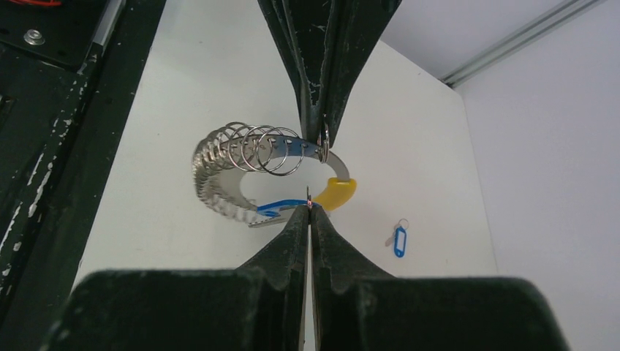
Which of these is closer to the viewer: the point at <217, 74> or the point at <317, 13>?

The point at <317, 13> is nearer the lens.

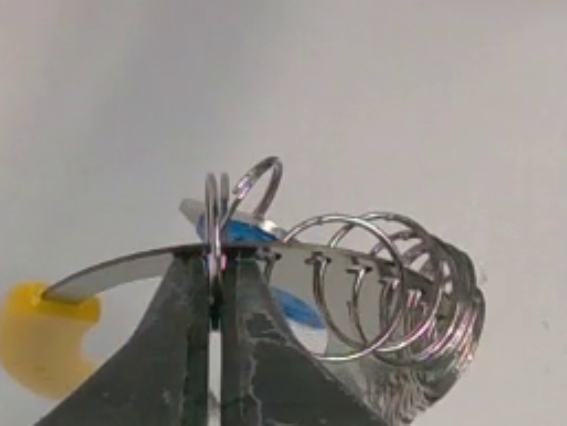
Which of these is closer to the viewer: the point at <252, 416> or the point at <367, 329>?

The point at <252, 416> is nearer the lens.

